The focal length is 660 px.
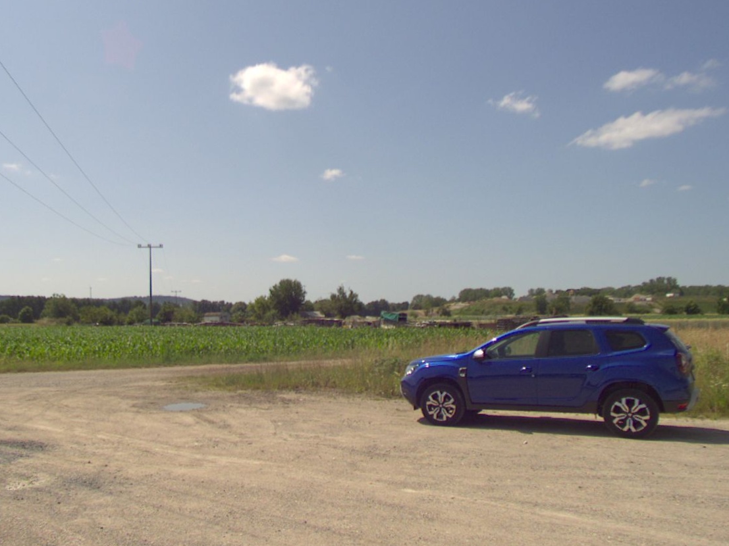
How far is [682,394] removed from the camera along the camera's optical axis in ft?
31.7

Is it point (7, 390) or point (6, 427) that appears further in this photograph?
point (7, 390)

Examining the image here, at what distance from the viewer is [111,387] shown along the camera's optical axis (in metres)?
16.4

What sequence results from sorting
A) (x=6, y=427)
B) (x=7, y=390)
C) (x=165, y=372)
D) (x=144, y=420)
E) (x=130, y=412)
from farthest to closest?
(x=165, y=372)
(x=7, y=390)
(x=130, y=412)
(x=144, y=420)
(x=6, y=427)

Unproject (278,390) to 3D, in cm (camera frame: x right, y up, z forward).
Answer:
(-203, -269, 1530)

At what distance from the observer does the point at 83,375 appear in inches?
761

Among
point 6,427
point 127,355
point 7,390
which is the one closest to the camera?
point 6,427

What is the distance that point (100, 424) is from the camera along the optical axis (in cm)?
1022

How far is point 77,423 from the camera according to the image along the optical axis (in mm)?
10327

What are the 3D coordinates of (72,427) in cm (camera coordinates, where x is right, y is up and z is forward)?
(-474, -243, 997)

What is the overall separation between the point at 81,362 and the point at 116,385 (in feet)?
15.7

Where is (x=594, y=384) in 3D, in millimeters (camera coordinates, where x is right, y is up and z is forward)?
(3219, -1565, 10045)

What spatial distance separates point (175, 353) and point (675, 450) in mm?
18227

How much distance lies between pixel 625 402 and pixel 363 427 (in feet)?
12.4

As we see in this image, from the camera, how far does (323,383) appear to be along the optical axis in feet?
52.6

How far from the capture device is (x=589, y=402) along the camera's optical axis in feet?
33.0

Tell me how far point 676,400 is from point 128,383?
43.9 feet

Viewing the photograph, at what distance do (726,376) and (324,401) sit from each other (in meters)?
7.30

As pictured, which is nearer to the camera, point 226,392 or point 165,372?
point 226,392

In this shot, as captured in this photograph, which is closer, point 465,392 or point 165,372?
point 465,392

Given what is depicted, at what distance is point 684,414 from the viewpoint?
32.0 ft

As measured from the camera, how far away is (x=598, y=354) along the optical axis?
33.0ft

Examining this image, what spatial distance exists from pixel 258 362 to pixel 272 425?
13353 millimetres
